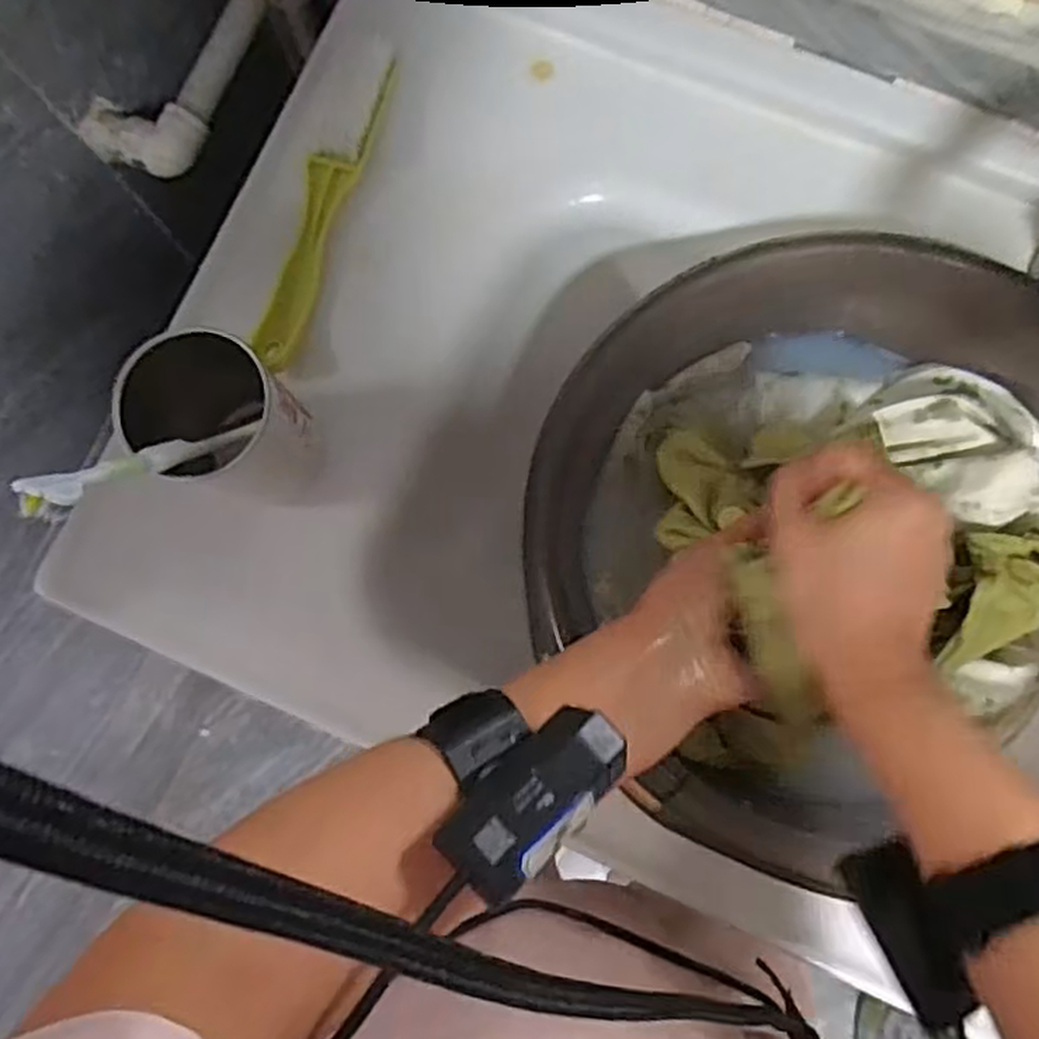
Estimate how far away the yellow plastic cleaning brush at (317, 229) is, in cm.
53.5
